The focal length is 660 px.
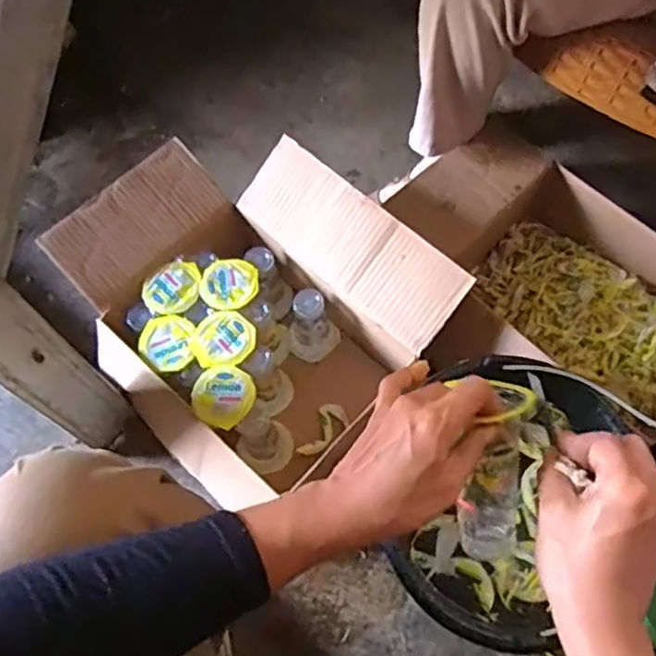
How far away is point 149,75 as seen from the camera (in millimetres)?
1076

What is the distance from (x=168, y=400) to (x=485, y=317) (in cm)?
42.2

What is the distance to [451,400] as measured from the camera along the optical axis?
15.74 inches

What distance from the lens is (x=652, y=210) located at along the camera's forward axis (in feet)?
3.265

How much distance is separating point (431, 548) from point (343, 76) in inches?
30.41

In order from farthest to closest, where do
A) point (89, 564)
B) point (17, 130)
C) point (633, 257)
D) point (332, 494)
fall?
point (633, 257)
point (17, 130)
point (332, 494)
point (89, 564)

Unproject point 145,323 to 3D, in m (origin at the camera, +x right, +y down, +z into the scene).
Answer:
(-0.231, -0.006, 0.846)

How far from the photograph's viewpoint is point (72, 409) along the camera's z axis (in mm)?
788

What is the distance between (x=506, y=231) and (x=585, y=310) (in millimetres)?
181

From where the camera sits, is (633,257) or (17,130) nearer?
(17,130)

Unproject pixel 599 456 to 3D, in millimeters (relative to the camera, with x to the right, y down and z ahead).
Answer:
(159, 75, 386)

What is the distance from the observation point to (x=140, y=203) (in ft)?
2.819

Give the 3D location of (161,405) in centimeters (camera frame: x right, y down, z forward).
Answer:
(-21.8, 10.1, 87.3)

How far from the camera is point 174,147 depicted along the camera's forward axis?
87.6cm

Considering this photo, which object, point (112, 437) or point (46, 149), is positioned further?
point (46, 149)

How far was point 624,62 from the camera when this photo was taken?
2.405ft

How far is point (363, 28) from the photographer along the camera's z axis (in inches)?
42.55

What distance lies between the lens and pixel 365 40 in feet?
3.566

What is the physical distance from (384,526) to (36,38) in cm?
41.2

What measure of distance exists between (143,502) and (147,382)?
1.544 feet

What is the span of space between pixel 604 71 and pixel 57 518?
27.93 inches

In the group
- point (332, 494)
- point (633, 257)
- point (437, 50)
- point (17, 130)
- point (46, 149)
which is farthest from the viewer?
point (46, 149)
